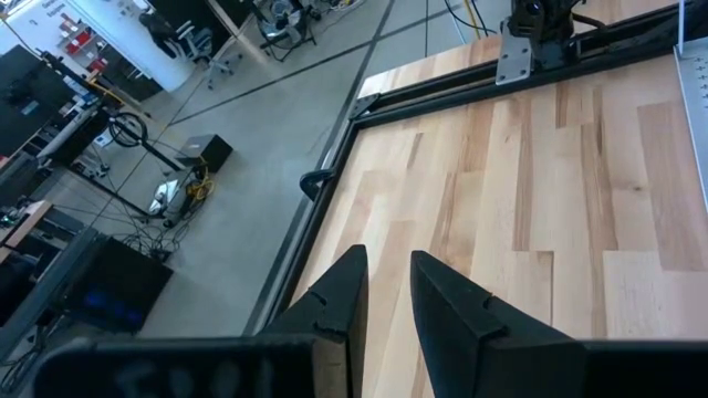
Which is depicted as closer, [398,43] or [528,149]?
[528,149]

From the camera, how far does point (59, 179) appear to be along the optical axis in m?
4.130

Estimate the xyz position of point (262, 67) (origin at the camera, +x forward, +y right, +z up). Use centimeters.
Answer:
(413.6, -109.3, 155.6)

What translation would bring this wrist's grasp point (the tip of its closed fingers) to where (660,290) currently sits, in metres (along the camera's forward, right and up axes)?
(0.203, 0.258, -0.059)

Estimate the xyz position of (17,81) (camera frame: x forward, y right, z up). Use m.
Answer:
(2.244, -2.149, 0.765)

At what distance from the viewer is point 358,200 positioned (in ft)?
1.981

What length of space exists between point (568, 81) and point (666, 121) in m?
0.145

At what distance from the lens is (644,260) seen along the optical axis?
0.332 metres

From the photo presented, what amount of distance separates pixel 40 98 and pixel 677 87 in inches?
124.04

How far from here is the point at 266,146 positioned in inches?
115.63

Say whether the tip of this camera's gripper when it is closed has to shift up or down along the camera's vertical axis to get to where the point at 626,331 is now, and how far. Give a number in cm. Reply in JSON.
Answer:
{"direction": "down", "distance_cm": 9.3}

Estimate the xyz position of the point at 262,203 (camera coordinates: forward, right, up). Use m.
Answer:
(2.455, -0.646, -0.012)

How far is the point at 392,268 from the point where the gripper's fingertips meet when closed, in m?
0.384

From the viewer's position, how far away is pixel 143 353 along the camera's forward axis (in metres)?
0.036

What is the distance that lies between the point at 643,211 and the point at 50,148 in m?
3.138

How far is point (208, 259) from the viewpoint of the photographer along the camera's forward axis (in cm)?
242.4

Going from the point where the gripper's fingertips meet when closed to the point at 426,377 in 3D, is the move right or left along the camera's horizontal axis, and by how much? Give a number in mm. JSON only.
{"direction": "right", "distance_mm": 63}

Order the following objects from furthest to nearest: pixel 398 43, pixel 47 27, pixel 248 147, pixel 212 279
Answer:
pixel 47 27, pixel 248 147, pixel 398 43, pixel 212 279

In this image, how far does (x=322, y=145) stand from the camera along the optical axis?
2.469m

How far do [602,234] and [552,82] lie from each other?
0.262m

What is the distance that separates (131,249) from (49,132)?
3.190 ft

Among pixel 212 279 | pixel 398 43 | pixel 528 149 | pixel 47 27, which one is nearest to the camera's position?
pixel 528 149

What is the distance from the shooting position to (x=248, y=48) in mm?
4864

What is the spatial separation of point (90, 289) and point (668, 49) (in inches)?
109.16

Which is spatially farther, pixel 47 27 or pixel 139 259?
pixel 47 27

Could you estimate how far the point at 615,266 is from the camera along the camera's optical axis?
1.120ft

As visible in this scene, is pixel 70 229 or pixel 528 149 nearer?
pixel 528 149
